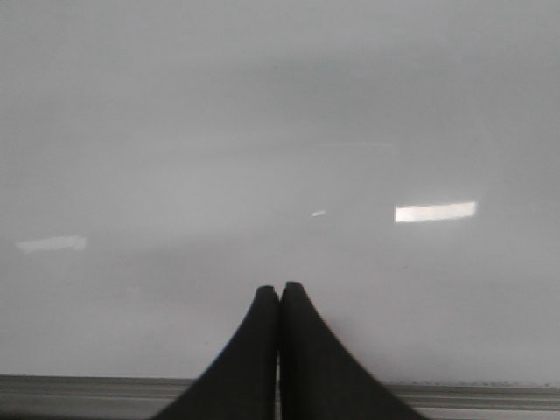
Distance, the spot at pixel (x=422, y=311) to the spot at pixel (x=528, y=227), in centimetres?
Looks like 5.2 cm.

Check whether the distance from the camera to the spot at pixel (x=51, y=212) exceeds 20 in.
nope

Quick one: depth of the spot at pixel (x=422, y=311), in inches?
Around 7.0 in.

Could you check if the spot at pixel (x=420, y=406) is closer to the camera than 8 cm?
nope

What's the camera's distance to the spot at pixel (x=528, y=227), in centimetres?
Roughly 16.6 cm from the viewpoint.

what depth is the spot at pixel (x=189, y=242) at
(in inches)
The spot at pixel (x=189, y=242) sits about 7.5 in away.

